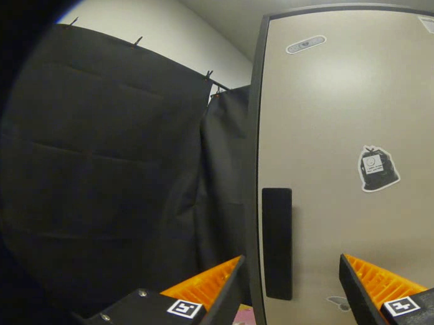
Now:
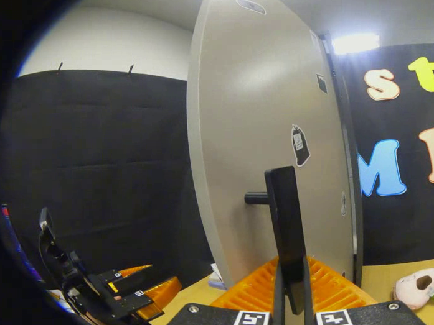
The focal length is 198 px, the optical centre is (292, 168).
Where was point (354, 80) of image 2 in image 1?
hidden
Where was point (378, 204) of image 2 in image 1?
hidden
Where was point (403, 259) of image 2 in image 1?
hidden
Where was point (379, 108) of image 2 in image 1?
hidden
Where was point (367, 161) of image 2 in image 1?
hidden
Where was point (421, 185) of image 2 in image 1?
hidden
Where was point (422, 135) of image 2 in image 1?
hidden
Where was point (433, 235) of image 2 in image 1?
hidden
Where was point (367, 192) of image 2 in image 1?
hidden
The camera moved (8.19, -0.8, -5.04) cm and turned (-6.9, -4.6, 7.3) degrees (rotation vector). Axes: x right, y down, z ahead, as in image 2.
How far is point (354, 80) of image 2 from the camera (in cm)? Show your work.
In image 1: hidden, so can't triangulate
Estimated depth ~ 98.0 cm
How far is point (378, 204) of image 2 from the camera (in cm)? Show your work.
In image 1: hidden, so can't triangulate
Estimated depth ~ 88.8 cm
